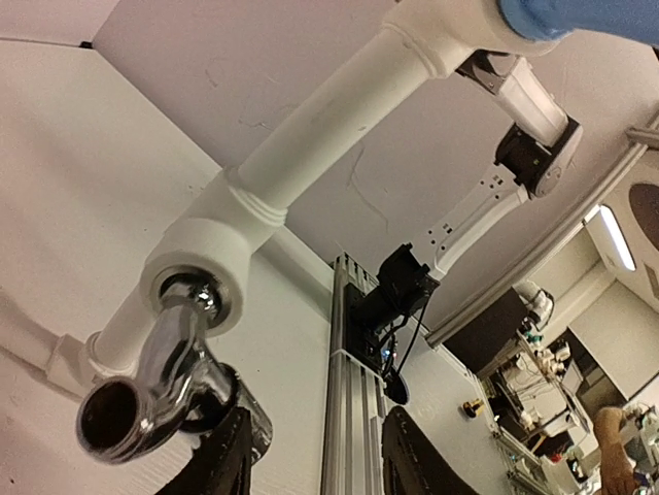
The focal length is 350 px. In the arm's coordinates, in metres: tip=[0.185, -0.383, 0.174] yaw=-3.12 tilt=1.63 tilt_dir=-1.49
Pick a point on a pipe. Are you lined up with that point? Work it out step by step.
Pipe: pixel (385, 71)
Spot straight below the gripper: below the picture
Gap right in the picture: about -0.049 m
Gap up in the picture: about 0.055 m
Picture right, in the arm's axes = (cos(yaw), sin(yaw)) = (cos(-3.12), sin(-3.12)) = (-1.000, -0.022)
Picture up, in the arm's axes = (-sin(yaw), cos(yaw)) = (0.022, -1.000)
Move = gap right * picture right + gap up * picture up = -0.049 * (-1.000, -0.022) + 0.055 * (0.022, -1.000) = (0.050, -0.054) m
Target = tip + move = (0.185, -0.383) + (0.050, -0.054) = (0.235, -0.437) m
Distance to move = sqrt(0.050^2 + (-0.054)^2) = 0.074 m
Lined up (within 0.02 m)? 0.074 >= 0.02, so no
